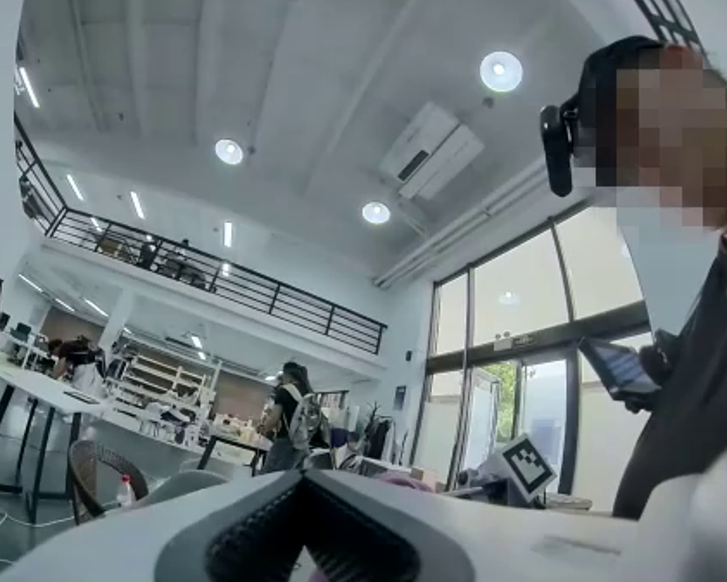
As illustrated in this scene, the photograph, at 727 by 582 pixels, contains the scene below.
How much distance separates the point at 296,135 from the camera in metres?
3.346

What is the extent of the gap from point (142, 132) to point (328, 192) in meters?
3.097

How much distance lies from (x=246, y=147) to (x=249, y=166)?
301mm

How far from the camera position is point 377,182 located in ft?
12.659

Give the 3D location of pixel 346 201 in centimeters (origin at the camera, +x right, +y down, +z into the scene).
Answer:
(-23.2, -139.4, 409.9)

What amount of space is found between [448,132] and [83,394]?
426.7cm

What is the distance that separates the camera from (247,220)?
12.797 ft

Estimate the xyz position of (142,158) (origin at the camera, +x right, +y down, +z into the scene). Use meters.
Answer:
(-3.224, -2.340, 3.095)

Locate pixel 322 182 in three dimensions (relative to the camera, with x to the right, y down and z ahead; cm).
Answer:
(-55.9, -164.1, 387.6)

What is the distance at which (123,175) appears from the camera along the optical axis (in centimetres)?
302.6

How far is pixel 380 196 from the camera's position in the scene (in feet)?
13.185

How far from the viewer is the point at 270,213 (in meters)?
3.989

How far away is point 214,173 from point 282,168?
105.0 cm

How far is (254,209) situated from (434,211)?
274.5cm

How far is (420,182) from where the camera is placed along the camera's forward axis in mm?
3689

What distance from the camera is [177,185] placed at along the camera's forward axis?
11.157ft

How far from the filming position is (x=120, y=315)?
2773 millimetres
